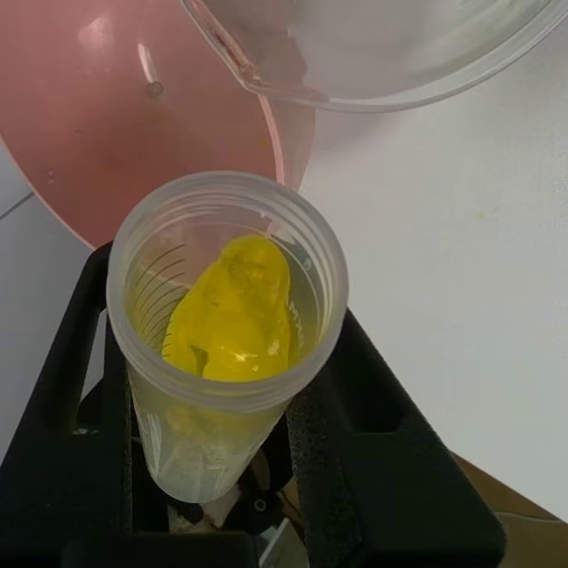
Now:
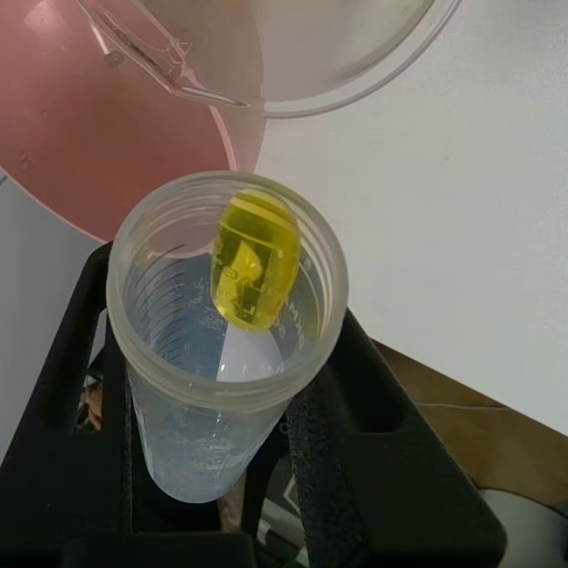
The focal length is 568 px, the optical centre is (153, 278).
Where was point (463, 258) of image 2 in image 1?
[484, 323]
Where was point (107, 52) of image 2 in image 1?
[151, 80]
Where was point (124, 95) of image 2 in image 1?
[160, 124]
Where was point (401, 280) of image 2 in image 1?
[416, 343]
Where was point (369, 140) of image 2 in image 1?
[402, 193]
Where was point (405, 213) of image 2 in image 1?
[430, 271]
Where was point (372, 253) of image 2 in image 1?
[389, 312]
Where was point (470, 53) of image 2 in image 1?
[517, 111]
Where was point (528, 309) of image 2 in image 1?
[547, 383]
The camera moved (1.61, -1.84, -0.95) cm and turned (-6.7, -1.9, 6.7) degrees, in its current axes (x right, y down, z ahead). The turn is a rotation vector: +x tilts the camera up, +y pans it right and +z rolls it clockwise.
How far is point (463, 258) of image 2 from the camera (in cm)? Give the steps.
Same point in image 1: (484, 323)
Lens distortion: small
Without the rotation = (484, 323) rotated by (6.7, 1.9, -6.7) degrees = (509, 216)
Parallax in x = 509 - 463 = 46 px
Pixels from centre = 509 - 153 = 356 px
Depth = (focal length * move right - pixels from centre * move ahead) / parallax = (568 * 1.61 - 356 * (-0.95)) / 46 = (914.48 - (-338.2)) / 46 = 1252.68 / 46 = 27.2 cm
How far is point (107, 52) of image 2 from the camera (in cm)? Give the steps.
Same point in image 1: (151, 80)
Lens distortion: small
Without the rotation = (151, 80) rotated by (6.7, 1.9, -6.7) degrees = (142, 3)
Parallax in y = 3 - 52 = -49 px
Pixels from centre = 3 - 278 = -275 px
Depth = (focal length * move down - pixels from centre * move ahead) / parallax = (568 * (-1.84) - (-275) * (-0.95)) / (-49) = (-1045.12 - 261.25) / (-49) = -1306.37 / (-49) = 26.7 cm
